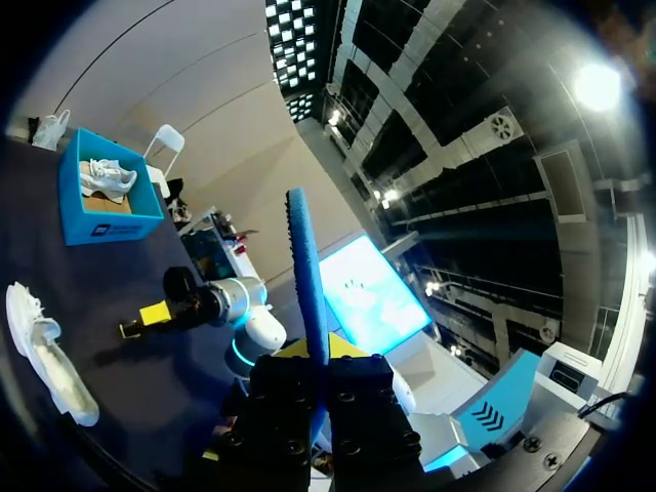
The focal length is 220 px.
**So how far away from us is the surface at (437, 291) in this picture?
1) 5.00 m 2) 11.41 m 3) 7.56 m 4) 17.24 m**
3) 7.56 m

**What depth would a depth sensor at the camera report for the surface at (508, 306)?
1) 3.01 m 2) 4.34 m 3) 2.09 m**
2) 4.34 m

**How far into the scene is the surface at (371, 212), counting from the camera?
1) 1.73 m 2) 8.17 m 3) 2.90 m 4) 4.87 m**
2) 8.17 m

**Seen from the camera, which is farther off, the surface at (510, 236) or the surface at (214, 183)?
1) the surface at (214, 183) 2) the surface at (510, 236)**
2) the surface at (510, 236)

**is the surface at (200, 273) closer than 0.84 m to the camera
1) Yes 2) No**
2) No

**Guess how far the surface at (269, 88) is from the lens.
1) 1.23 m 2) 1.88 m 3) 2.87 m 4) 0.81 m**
2) 1.88 m

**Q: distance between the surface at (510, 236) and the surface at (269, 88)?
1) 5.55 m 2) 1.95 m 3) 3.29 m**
1) 5.55 m

